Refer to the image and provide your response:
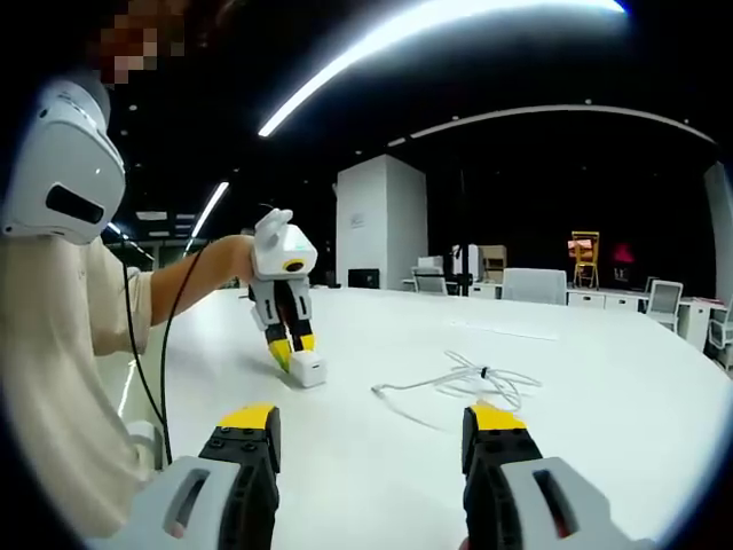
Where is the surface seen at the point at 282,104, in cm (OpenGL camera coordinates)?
(-84.5, 177.4, -171.3)

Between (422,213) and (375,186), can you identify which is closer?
(375,186)

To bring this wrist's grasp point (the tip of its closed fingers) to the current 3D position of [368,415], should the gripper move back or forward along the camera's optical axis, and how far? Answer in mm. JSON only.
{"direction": "forward", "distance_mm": 86}

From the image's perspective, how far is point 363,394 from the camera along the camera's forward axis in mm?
257

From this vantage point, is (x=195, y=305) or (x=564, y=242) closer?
(x=195, y=305)

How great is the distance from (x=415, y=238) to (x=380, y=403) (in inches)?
133.08

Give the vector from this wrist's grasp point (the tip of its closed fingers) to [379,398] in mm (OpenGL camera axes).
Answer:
(-1, -65, -122)

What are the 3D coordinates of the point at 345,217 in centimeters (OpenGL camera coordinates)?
(-36.5, 105.4, -341.1)

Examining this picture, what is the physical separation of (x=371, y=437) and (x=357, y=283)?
2.958 metres

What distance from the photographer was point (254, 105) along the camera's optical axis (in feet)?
5.982

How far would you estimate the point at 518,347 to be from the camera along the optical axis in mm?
384

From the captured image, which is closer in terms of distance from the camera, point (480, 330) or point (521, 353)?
point (521, 353)

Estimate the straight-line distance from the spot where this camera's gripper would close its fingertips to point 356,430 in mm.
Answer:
96

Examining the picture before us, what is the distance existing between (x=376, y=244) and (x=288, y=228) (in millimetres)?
2893

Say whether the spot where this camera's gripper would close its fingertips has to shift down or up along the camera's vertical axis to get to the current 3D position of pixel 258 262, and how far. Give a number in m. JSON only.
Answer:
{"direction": "up", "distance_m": 0.087}

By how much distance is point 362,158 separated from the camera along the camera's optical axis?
3182mm

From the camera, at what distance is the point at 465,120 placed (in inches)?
80.21

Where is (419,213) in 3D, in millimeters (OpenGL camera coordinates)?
(746, 1148, -3497)

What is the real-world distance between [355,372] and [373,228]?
2.943 m

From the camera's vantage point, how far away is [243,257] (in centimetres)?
30.1

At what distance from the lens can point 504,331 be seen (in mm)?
497

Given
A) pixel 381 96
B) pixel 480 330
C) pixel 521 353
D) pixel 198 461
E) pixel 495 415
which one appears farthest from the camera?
pixel 381 96

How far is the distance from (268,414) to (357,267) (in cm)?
325.4

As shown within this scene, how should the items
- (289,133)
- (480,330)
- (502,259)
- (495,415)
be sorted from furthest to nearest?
(502,259) > (289,133) > (480,330) > (495,415)

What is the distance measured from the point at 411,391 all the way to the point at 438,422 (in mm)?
69

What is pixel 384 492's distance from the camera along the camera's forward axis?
0.116 metres

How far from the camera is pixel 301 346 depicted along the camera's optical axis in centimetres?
30.7
